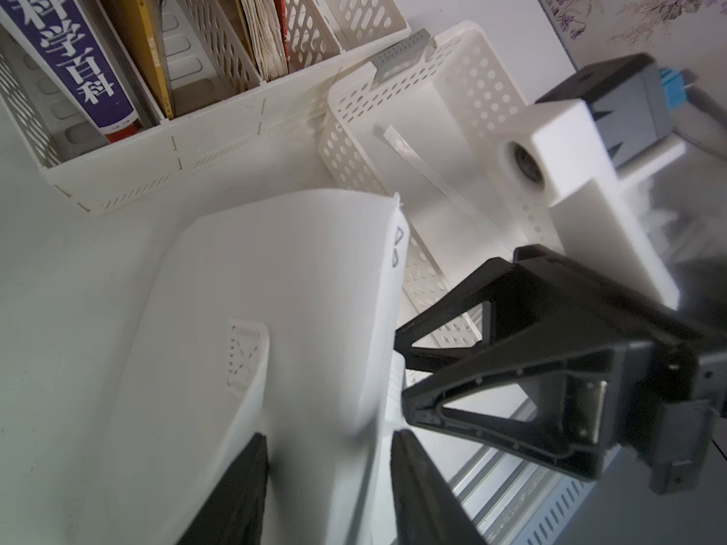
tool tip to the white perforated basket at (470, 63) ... 41.2 centimetres.
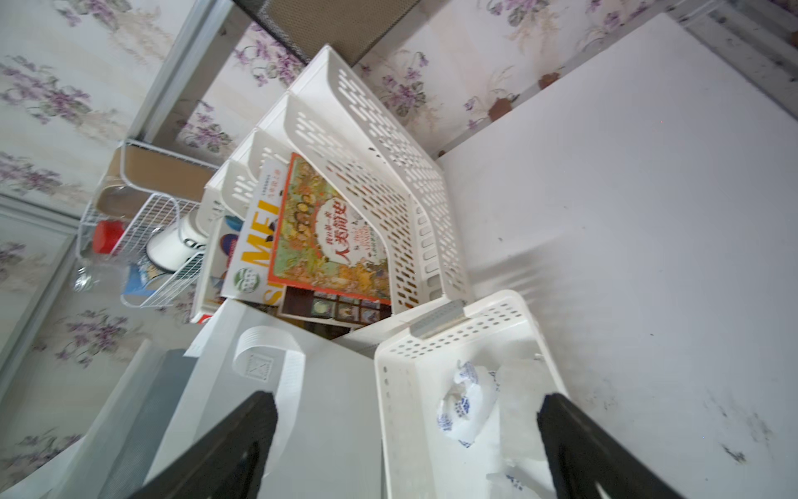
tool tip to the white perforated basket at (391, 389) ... 29.9 centimetres.
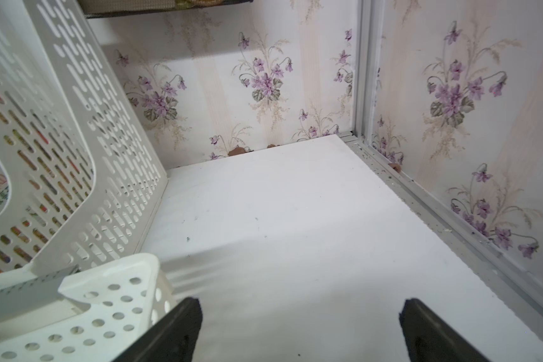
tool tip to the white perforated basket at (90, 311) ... 18.2 centimetres.
